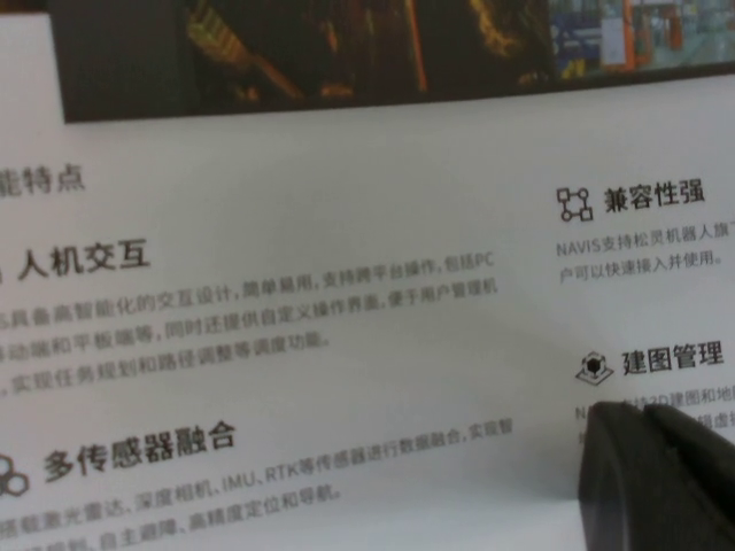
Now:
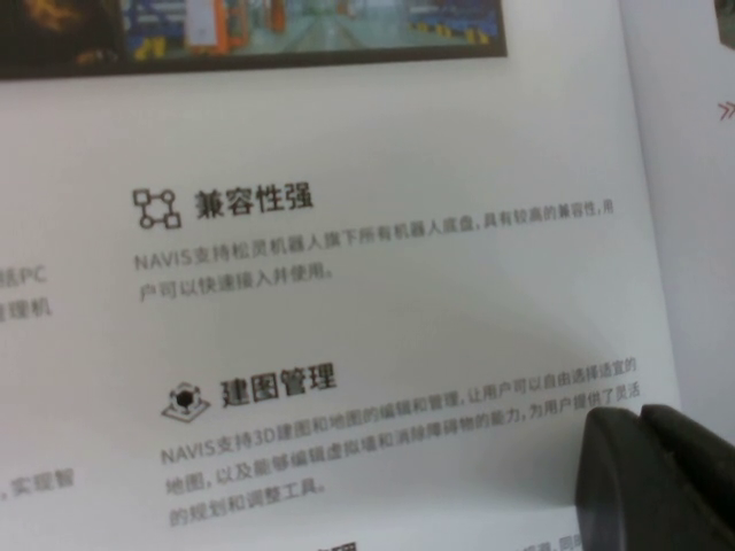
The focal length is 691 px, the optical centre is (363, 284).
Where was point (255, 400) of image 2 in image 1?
[651, 370]
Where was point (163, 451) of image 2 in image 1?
[577, 408]
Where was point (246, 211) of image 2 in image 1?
[646, 205]
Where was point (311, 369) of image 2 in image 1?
[701, 345]
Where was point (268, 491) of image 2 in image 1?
hidden
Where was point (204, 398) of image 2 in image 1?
[609, 366]
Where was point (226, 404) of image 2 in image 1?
[627, 372]
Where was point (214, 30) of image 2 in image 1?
[623, 51]
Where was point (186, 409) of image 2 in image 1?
[594, 374]
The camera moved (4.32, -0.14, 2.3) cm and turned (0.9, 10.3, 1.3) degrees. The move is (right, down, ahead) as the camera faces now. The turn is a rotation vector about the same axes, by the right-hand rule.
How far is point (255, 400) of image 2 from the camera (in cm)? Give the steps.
Match in image 1: (651, 370)
Lens distortion: small
Without the rotation = (651, 370) rotated by (-0.9, -10.3, -1.3) degrees = (516, 371)
Shift in x = 516 - 255 = 261 px
Pixels from centre = 516 - 363 = 153 px
Depth = (focal length * move right - pixels from centre * move ahead) / shift = (691 * 4.32 - 153 * 2.3) / 261 = (2985.12 - 351.9) / 261 = 2633.22 / 261 = 10.1 cm
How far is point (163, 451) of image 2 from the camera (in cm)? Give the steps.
Match in image 1: (577, 408)
Lens distortion: small
Without the rotation = (577, 408) rotated by (-0.9, -10.3, -1.3) degrees = (450, 411)
Shift in x = 450 - 163 = 287 px
Pixels from centre = 450 - 363 = 87 px
Depth = (focal length * move right - pixels from centre * move ahead) / shift = (691 * 4.32 - 87 * 2.3) / 287 = (2985.12 - 200.1) / 287 = 2785.02 / 287 = 9.7 cm
